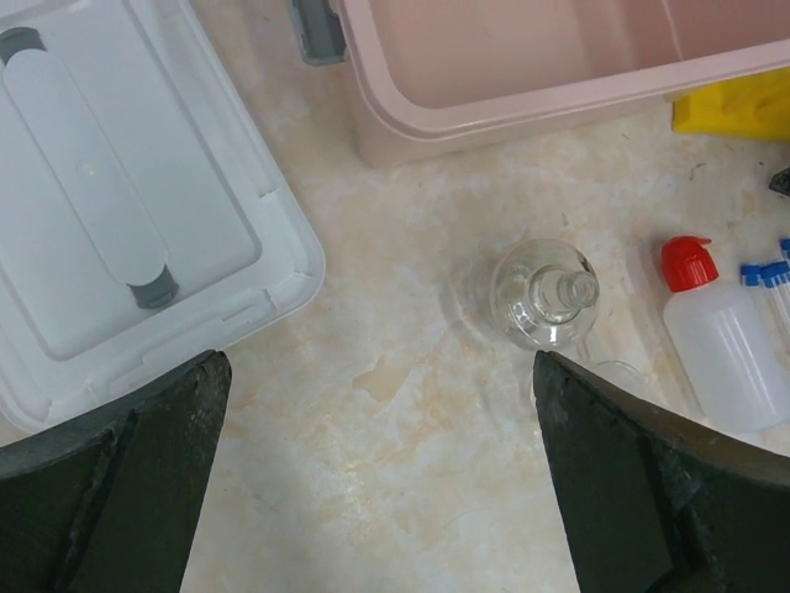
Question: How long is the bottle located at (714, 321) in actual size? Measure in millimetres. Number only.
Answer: 151

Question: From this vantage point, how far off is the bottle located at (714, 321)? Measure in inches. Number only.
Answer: 15.1

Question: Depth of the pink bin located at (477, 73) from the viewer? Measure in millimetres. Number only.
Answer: 406

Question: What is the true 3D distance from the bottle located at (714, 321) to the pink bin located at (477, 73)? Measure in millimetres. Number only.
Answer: 254

